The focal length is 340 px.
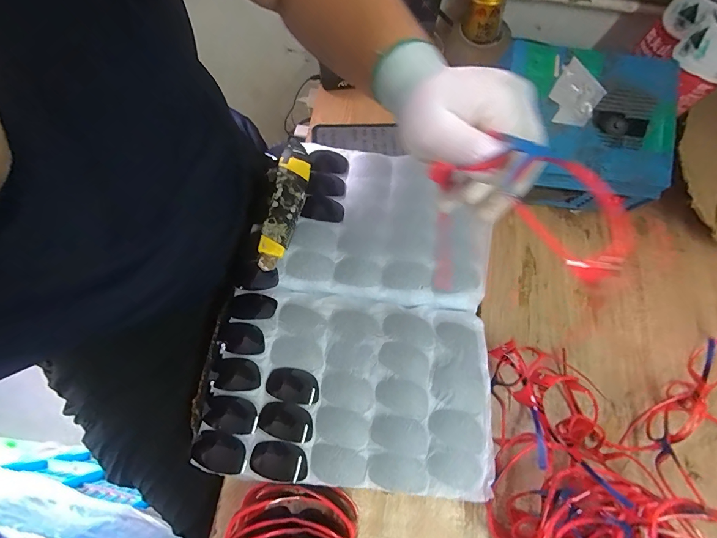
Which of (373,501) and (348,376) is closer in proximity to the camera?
(348,376)

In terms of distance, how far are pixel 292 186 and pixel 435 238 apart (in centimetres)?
18.2

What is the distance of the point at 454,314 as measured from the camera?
0.398m

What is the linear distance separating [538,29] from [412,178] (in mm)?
475

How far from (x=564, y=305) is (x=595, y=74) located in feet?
1.055

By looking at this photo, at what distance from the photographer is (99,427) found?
397mm

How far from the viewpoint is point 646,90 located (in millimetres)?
466

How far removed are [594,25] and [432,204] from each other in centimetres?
52.4

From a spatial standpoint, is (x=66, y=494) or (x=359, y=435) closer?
(x=359, y=435)

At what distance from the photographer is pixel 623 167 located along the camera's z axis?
0.461 metres

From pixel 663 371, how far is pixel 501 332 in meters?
0.231

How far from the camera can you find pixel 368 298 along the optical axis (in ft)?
1.330

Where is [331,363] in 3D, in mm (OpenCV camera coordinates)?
(-28, 100, 365)

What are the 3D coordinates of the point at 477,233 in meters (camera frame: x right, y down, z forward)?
(0.140, -0.042, 0.403)

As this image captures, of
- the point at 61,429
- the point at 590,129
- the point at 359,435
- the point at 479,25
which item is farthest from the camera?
the point at 61,429

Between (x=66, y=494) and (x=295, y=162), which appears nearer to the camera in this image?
(x=295, y=162)

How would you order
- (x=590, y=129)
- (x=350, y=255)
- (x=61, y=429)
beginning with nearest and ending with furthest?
(x=350, y=255)
(x=590, y=129)
(x=61, y=429)

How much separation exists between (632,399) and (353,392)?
1.256 ft

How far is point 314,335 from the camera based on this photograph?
0.374 m

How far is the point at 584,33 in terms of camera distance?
627 mm

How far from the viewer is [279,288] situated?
0.406 meters

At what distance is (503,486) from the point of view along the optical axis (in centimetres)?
41.7

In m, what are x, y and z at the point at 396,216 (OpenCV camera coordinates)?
(0.046, -0.065, 0.422)
